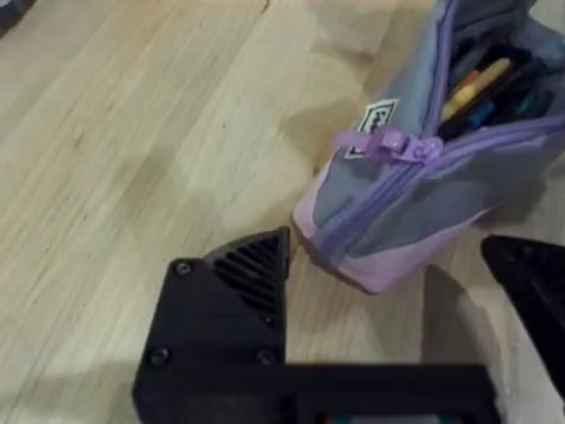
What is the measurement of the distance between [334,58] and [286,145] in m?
0.09

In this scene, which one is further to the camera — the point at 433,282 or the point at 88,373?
the point at 433,282

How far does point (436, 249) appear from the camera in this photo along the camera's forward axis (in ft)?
0.79

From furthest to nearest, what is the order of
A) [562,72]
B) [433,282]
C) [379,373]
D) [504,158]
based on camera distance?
[562,72] > [433,282] > [504,158] > [379,373]

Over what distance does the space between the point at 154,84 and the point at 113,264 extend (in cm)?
12.4

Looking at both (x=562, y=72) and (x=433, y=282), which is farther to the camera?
(x=562, y=72)

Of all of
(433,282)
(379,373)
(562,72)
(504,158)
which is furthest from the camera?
(562,72)

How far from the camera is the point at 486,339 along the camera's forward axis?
0.808 feet

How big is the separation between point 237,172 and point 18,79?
0.489ft

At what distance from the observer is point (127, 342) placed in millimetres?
219

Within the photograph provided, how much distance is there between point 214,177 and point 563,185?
24.2cm

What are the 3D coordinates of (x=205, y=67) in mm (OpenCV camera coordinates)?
(-53, -99, 296)

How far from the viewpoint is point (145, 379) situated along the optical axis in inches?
4.74

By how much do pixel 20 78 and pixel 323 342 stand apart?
245 millimetres

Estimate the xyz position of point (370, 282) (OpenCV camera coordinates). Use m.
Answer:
(0.049, 0.039, 0.237)

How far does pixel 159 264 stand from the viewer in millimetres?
238

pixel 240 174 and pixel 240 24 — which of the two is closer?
pixel 240 174

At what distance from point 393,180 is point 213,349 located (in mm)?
107

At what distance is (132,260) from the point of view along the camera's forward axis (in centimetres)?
23.6

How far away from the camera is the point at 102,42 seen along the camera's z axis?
0.960ft

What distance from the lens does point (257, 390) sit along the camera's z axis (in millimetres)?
105

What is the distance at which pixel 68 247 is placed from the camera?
23.4 centimetres

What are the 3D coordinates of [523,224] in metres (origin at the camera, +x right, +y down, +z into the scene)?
(0.160, 0.008, 0.282)
